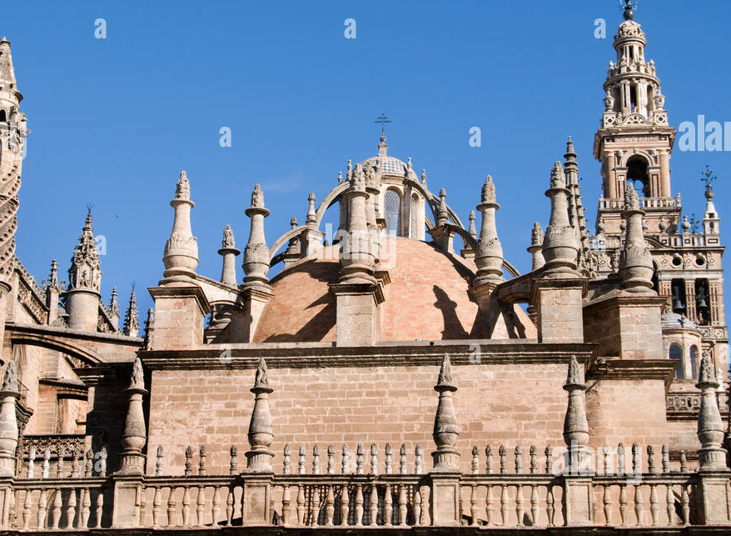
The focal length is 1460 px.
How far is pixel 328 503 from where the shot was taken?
2200cm

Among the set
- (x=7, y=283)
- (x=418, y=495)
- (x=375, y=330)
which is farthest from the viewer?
(x=7, y=283)

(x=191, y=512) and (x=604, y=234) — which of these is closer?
(x=191, y=512)

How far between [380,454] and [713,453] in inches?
232

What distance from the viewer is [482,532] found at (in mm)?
21316

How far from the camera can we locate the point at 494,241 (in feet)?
97.9

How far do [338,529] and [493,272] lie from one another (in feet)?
30.8

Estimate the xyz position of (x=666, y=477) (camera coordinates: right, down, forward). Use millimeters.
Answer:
(4484, 3114, 21696)

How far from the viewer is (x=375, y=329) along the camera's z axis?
2657 centimetres

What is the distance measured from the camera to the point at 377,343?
26.2 m

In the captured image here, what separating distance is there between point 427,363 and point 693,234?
154ft

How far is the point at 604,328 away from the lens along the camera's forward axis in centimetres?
2797

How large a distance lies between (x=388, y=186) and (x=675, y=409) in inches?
348

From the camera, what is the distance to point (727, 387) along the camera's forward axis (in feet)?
168

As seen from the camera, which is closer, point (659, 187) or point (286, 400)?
point (286, 400)

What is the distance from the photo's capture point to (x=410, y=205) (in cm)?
3547

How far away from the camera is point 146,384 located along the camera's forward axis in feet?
88.8

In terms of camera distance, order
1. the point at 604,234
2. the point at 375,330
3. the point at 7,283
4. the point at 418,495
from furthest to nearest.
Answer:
the point at 604,234 → the point at 7,283 → the point at 375,330 → the point at 418,495

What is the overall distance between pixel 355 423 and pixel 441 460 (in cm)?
372

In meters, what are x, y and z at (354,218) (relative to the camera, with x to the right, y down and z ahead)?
(-0.21, -0.92, 27.40)

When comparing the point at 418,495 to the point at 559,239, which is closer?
the point at 418,495

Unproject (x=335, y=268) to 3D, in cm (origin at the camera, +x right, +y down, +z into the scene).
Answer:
(-64, 2, 3061)

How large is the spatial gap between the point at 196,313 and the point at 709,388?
965 centimetres
